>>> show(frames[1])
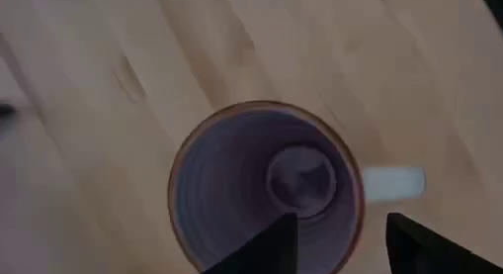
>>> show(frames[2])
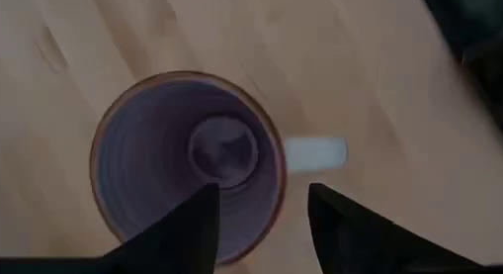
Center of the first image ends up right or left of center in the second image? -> Left.
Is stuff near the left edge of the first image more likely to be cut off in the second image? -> Yes.
